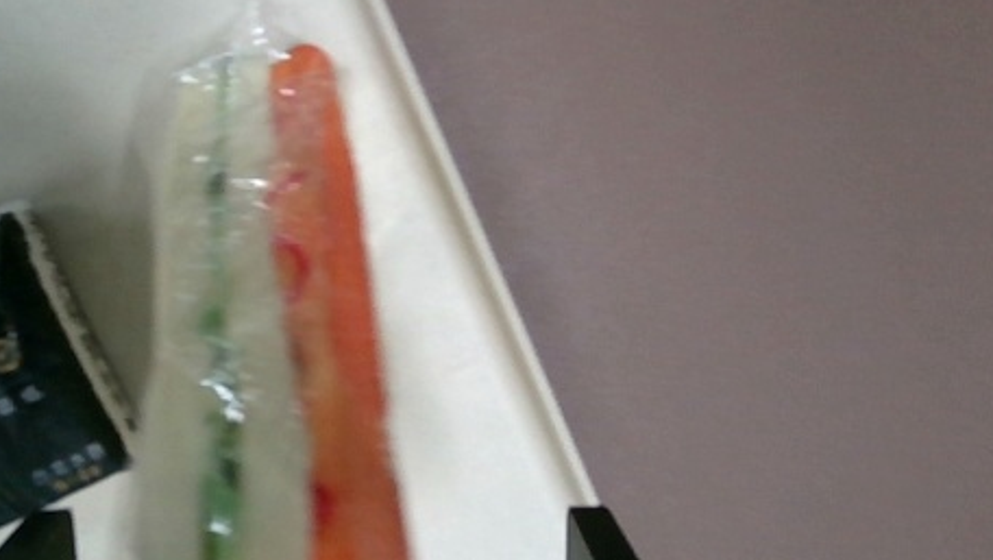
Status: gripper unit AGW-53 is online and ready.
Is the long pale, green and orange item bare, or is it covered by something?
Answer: It is covered in clear plastic wrap.
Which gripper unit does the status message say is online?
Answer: The status message says unit AGW-53 is online.
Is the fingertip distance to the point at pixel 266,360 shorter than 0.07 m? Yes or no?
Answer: Yes
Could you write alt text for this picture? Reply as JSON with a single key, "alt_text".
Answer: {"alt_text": "Blurry close-up of a long pale, green and orange item in clear plastic on a white surface, with a dark packet at the left and a plain mauve-brown area to the right."}
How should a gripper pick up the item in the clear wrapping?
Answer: Gently, without squeezing or tearing the wrap.
